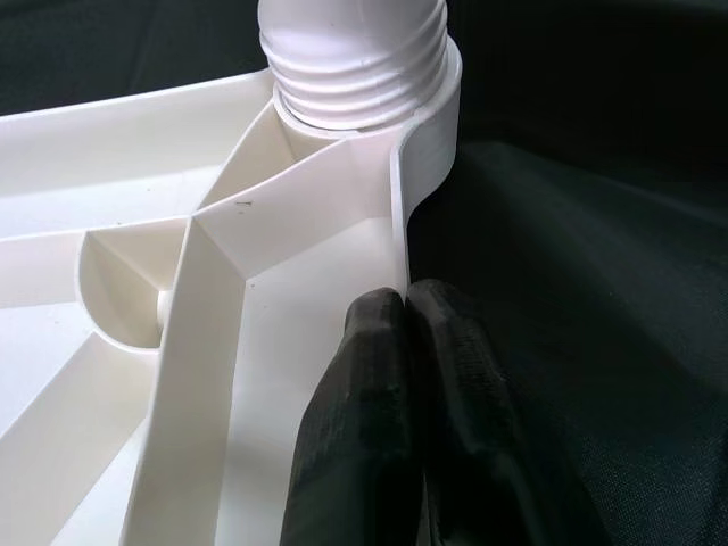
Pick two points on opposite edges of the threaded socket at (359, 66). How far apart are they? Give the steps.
Real span ≈ 4.6 cm
Edge pixels: (270, 66), (441, 66)
Apparent span = 441 - 270 = 171 px
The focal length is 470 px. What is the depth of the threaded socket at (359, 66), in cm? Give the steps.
Distance from the camera = focal length × real span / apparent span = 470 × 4.6 / 171 = 12.6 cm
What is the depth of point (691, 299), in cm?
12.5
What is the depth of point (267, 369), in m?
0.140
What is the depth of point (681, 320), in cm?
12.2
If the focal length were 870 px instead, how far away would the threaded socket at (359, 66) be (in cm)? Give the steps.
Distance from the camera = focal length × real span / apparent span = 870 × 4.6 / 171 = 23.4 cm
